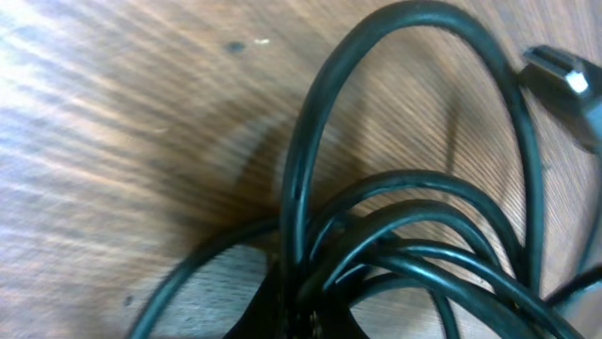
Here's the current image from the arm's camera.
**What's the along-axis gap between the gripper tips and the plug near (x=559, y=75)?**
1.2 in

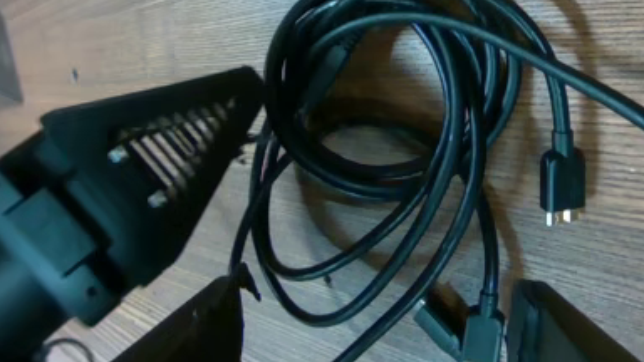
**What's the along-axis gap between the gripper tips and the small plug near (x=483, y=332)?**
3.2 in

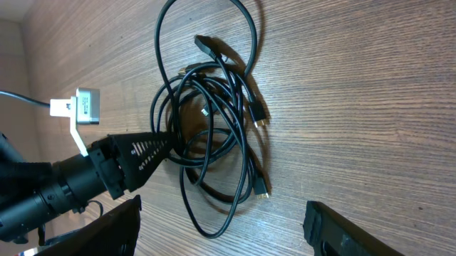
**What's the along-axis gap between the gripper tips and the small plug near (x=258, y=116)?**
6.2 in

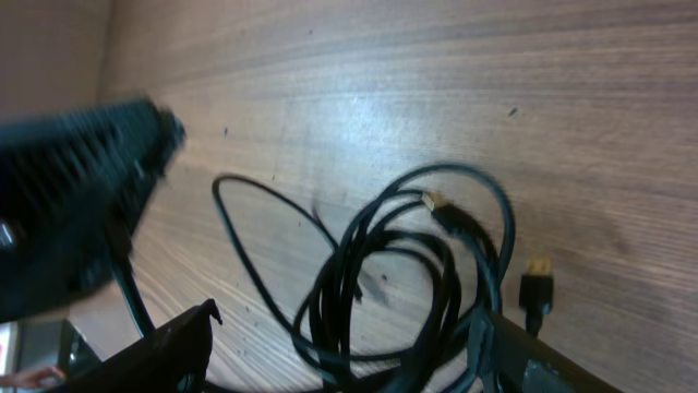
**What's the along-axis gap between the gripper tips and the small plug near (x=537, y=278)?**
4.9 in

